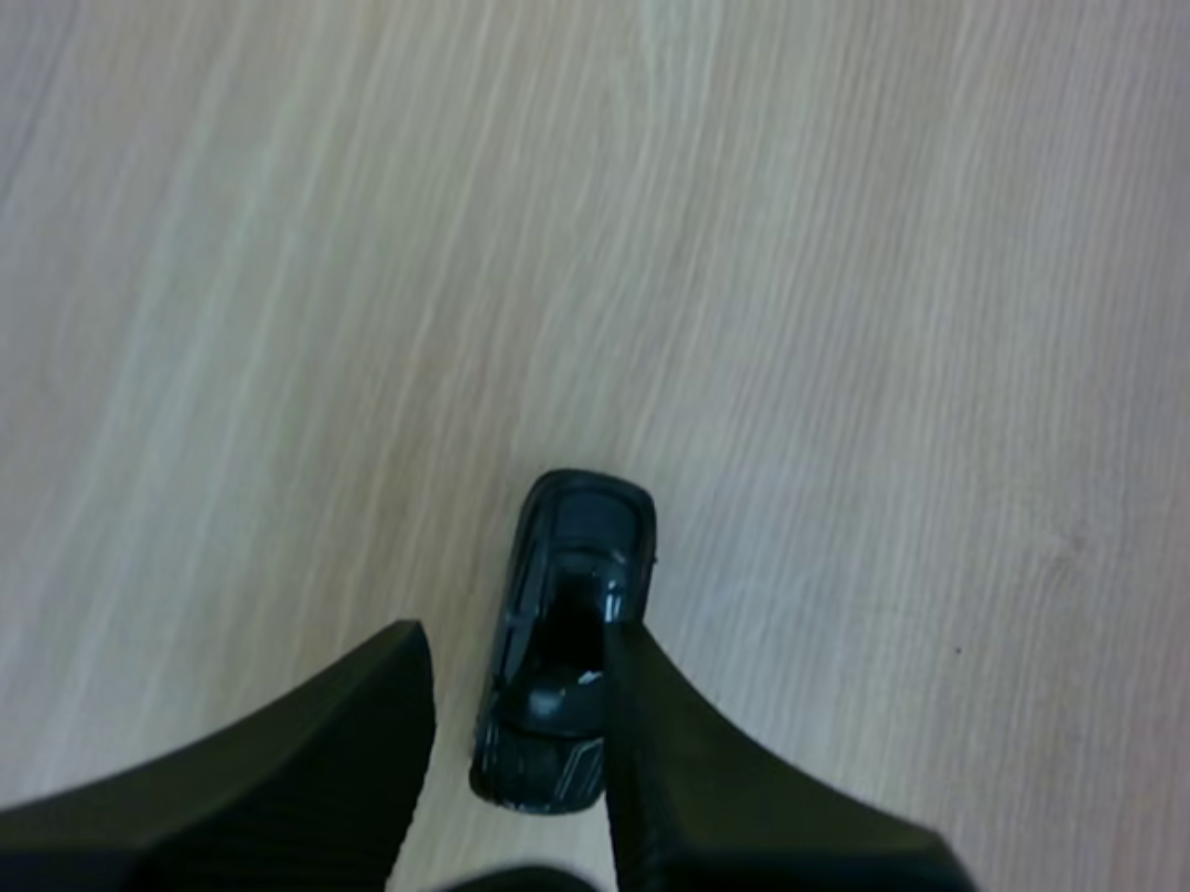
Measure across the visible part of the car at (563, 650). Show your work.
Real span ≈ 6.7 cm
Opposite edges: (529, 810), (601, 474)
Span in the image = √((601 - 529)² + (810 - 474)²) = 344 px
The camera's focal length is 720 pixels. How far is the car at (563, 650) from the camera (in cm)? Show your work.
Depth = focal length · real span / span in the image = 720 · 6.7 / 344 = 14.0 cm
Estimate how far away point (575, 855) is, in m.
0.153
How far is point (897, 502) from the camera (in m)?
0.172
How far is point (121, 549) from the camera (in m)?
0.139
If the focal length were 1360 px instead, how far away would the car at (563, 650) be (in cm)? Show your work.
Depth = focal length · real span / span in the image = 1360 · 6.7 / 344 = 26.5 cm
